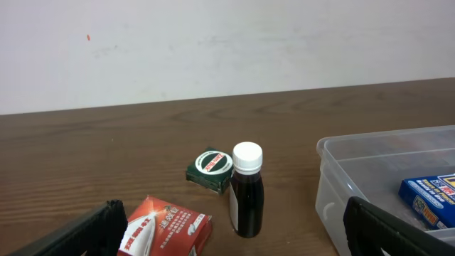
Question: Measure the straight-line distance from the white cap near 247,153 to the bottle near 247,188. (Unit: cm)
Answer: 3.7 centimeters

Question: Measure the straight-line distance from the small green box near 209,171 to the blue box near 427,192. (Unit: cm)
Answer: 27.1 centimeters

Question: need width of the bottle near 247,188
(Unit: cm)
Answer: 3.6 centimeters

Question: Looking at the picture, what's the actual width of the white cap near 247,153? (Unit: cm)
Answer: 2.8 centimeters

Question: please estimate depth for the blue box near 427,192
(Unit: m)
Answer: 0.269 meters

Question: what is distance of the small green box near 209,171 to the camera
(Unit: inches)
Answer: 13.2 inches

